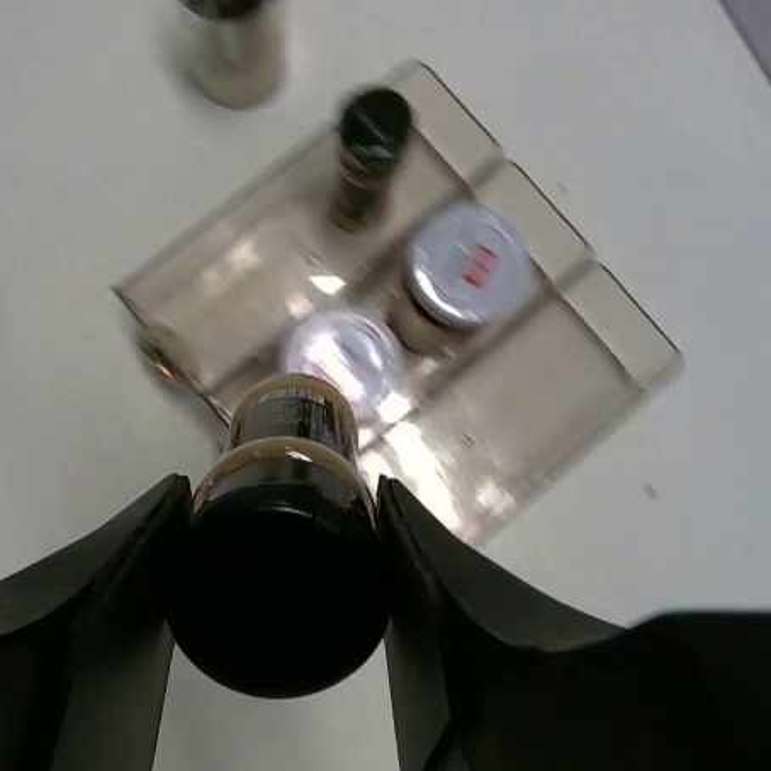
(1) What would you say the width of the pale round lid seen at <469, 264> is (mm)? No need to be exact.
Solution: 65
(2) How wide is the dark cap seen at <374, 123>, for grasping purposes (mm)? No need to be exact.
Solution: 39
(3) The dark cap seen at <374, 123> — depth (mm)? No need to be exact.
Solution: 332
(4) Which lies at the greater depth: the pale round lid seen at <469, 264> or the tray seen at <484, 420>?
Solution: tray
